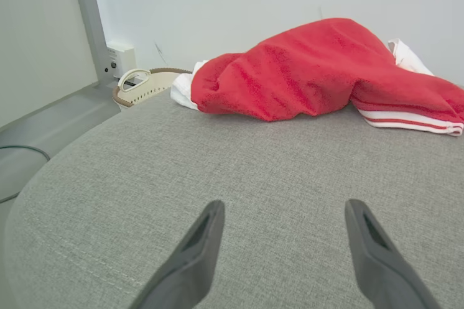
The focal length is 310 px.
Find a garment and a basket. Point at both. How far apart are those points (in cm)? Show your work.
Garment: at (323, 66), depth ≈ 25.5 cm
Basket: at (127, 96), depth ≈ 75.9 cm
Offset in the image plane ≈ 43.1 cm
Depth offset = 75.9 − 25.5 = 50.4 cm
Straight-line distance = √(offset in the image plane² + depth offset²) = √(43.1² + 50.4²) = 66.3 cm
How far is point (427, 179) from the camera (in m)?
0.23
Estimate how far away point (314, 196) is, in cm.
21.9
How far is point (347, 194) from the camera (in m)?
0.22
